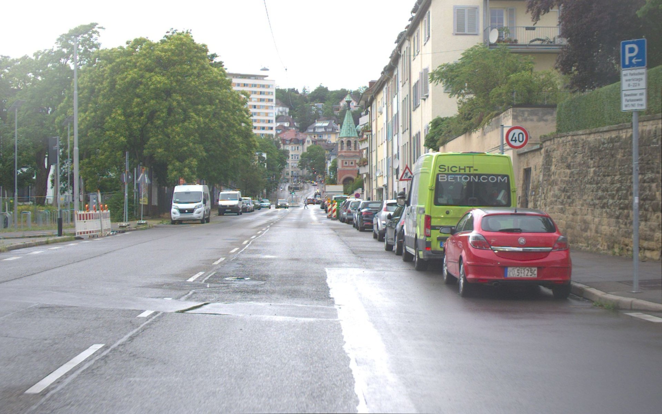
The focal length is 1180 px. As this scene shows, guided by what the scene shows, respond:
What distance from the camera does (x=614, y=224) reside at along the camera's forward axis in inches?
1137

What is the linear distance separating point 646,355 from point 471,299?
23.6 feet

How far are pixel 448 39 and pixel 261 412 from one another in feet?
201

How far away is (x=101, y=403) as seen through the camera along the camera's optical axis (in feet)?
28.2

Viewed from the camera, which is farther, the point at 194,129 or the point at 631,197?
the point at 194,129

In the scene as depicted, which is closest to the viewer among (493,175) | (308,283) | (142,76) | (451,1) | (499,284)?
(499,284)

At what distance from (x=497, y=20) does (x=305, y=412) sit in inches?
2427

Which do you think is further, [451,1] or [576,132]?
[451,1]

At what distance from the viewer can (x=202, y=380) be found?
958 cm

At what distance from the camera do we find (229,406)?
27.7ft

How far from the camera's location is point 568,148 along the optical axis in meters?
35.0

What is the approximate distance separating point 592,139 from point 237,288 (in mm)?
15996

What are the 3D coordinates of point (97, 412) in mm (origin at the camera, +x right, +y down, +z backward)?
(-1626, 1457, -8289)

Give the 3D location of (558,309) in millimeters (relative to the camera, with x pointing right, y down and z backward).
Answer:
(3276, 1508, -16871)

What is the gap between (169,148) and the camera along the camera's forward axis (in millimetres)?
77327

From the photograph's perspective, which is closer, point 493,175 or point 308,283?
point 308,283

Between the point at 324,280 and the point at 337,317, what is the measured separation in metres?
6.09

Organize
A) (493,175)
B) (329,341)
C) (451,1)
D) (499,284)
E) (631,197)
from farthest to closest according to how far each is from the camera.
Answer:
(451,1) > (631,197) > (493,175) > (499,284) > (329,341)

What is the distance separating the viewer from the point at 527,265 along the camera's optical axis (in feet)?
58.3

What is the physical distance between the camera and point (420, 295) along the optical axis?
60.1 feet

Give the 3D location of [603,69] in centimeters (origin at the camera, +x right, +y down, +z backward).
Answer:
(785, -376, -3370)

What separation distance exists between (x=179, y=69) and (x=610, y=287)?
63.3m

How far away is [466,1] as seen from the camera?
68.1m
